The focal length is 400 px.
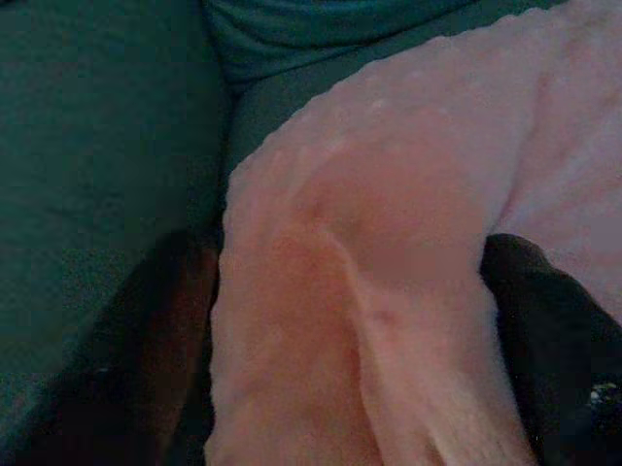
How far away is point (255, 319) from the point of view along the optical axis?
91 millimetres

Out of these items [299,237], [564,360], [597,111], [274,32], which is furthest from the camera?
[274,32]

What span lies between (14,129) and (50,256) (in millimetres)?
72

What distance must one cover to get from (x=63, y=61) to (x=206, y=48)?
13.7cm

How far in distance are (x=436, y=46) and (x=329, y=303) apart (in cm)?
11.1

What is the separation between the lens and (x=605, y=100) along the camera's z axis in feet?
0.393

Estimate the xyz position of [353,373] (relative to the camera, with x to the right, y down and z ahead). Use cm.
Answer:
(0.7, 2.7, 7.6)

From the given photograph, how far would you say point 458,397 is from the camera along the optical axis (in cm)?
6.3

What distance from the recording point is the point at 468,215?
0.272ft

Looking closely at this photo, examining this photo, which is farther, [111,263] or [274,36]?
[274,36]

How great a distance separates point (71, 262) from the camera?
0.168 metres

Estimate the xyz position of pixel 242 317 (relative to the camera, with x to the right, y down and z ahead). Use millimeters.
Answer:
(-17, 20, 94)

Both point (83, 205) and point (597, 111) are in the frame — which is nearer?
point (597, 111)

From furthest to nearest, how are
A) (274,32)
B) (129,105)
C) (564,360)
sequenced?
1. (274,32)
2. (129,105)
3. (564,360)

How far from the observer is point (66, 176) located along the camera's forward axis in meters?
0.186

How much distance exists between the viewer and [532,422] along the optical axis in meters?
0.066

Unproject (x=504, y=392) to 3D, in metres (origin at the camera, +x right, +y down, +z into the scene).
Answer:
(0.032, 0.027, 0.067)

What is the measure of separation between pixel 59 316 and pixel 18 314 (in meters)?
0.013

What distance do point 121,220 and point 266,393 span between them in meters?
0.149

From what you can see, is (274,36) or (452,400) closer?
(452,400)

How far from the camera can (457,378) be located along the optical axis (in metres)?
0.064

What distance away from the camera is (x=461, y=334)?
0.067m

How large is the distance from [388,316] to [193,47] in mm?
316
